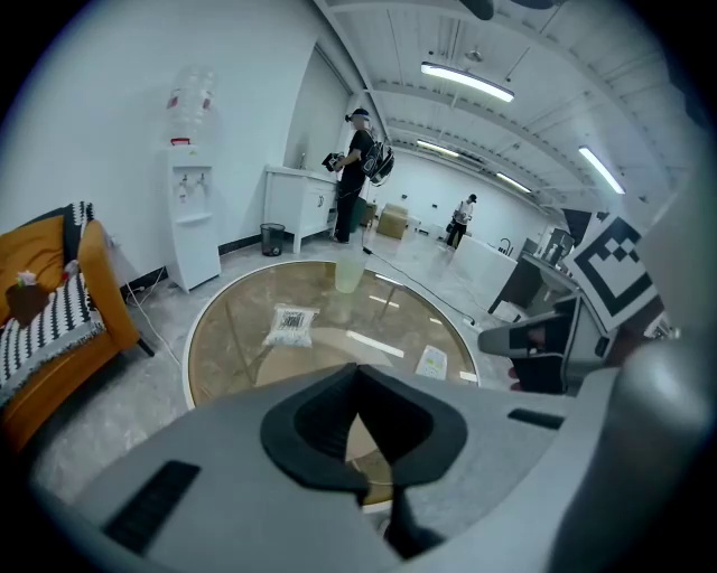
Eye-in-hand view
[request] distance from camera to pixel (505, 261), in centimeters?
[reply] 212.7 cm.
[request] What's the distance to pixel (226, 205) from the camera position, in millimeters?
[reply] 1155 mm.
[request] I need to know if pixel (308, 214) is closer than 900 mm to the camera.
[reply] Nope.
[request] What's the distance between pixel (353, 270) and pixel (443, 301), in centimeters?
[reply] 145.1 cm.
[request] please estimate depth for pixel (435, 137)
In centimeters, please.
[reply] 340.9 cm.
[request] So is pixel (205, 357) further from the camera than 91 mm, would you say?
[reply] Yep.
